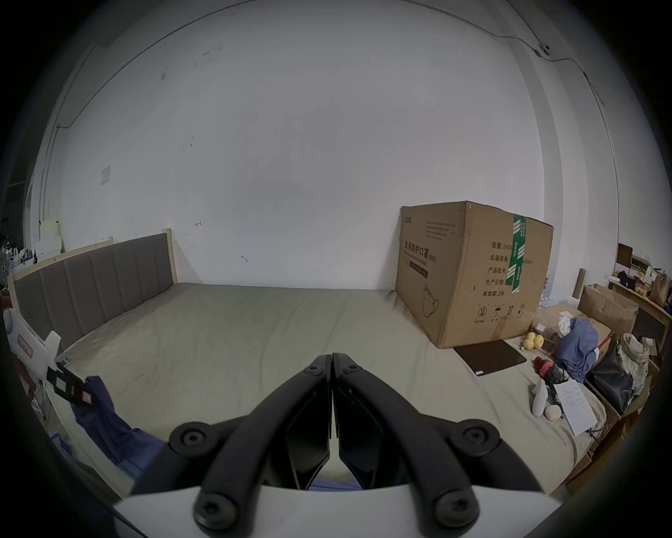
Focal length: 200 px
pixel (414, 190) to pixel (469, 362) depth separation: 53.3 centimeters
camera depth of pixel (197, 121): 86.6 centimeters
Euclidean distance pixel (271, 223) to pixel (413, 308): 87.4 centimeters
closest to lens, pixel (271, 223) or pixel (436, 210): Pixel (436, 210)
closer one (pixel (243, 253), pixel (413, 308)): Pixel (413, 308)
